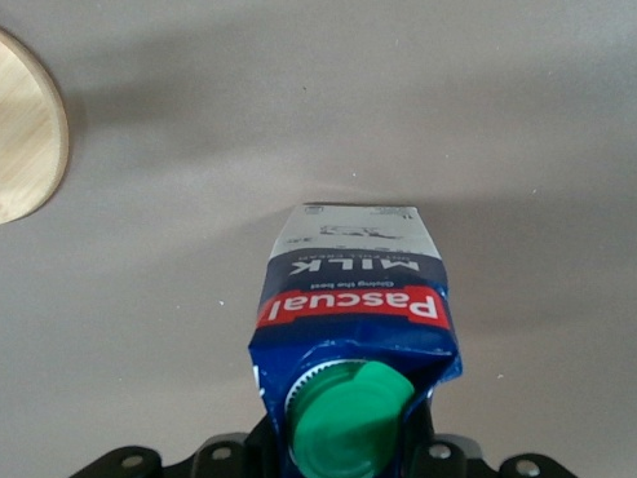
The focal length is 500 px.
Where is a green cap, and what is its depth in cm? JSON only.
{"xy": [344, 412], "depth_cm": 12.0}
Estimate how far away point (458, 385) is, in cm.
33.9
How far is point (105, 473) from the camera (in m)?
0.107
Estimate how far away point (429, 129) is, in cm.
29.6
